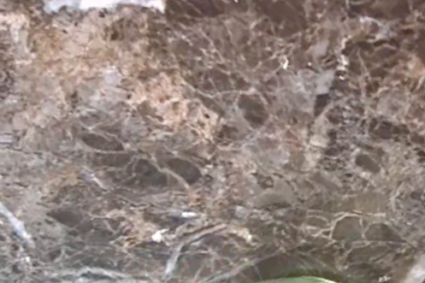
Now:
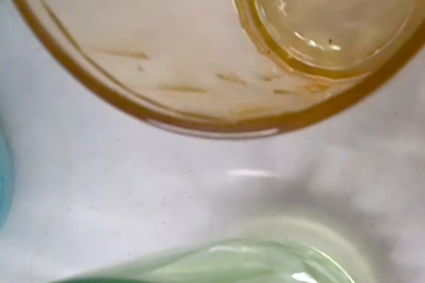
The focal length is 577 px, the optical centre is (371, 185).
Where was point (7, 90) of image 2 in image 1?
out of view
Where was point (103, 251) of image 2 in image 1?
out of view
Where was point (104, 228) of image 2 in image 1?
out of view
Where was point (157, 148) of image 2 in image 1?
out of view
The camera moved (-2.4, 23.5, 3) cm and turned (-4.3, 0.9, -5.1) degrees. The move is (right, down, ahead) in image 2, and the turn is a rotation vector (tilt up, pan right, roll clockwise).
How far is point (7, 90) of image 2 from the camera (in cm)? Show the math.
Same point in image 1: out of view, so can't triangulate
Estimated depth ≈ 19.3 cm
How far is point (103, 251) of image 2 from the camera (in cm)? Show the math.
Same point in image 1: out of view, so can't triangulate
Estimated depth ≈ 19.6 cm
